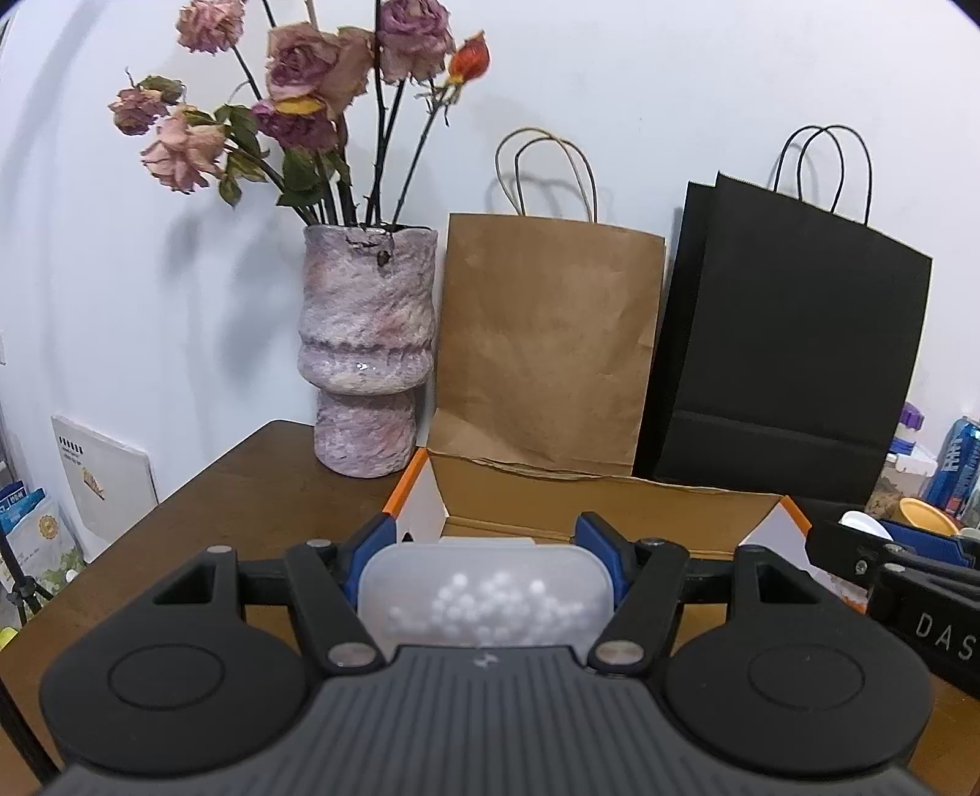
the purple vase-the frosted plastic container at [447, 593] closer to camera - the frosted plastic container
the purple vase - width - 12.7 cm
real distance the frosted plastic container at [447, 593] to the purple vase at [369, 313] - 31.8 cm
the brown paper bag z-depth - 40.7 cm
